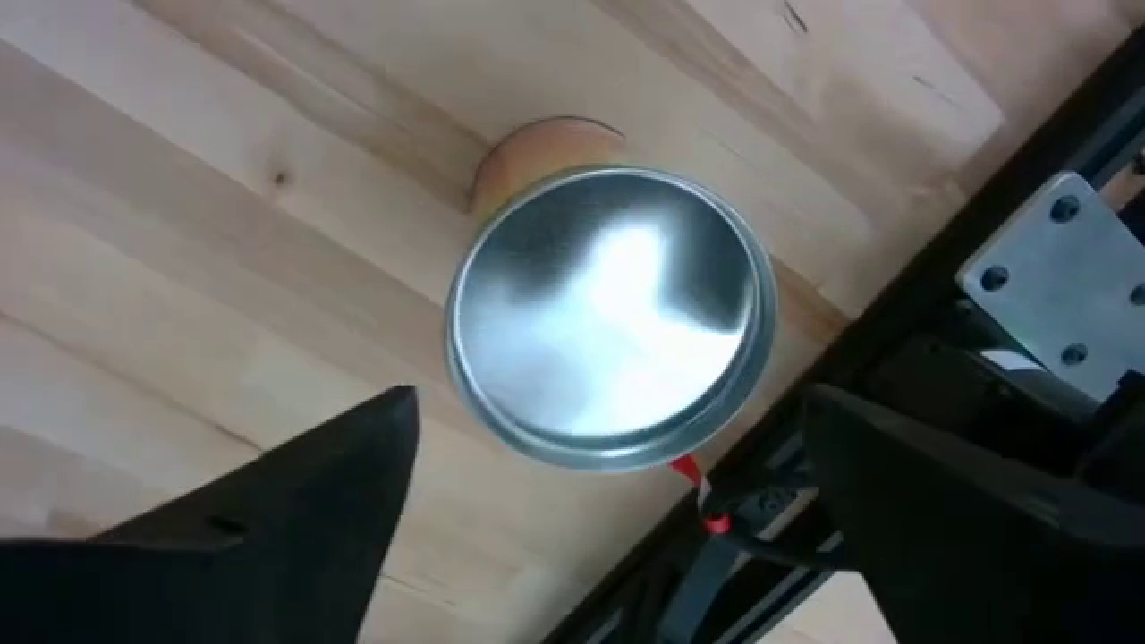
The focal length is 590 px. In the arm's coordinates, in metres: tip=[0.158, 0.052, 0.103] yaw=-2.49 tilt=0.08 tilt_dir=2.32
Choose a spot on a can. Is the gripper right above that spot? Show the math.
Can: at (610, 313)
Spot straight below the gripper: (614, 360)
Offset right in the image ≈ -0.002 m
Offset up in the image ≈ 0.011 m
Image right, in the arm's axes = (cos(yaw), sin(yaw)) = (cos(-2.49), sin(-2.49)) = (-0.795, -0.606)
Image up, in the arm's axes = (-sin(yaw), cos(yaw)) = (0.606, -0.795)
Move = offset right × image right + offset up × image up = -0.002 × (-0.795, -0.606) + 0.011 × (0.606, -0.795) = (0.008, -0.008) m
New position = tip + move = (0.158, 0.052) + (0.008, -0.008) = (0.166, 0.044) m
Distance to move = √(0.008² + (-0.008)²) = 0.011 m
Lined up (within 0.02 m)? 0.011 < 0.02, so yes
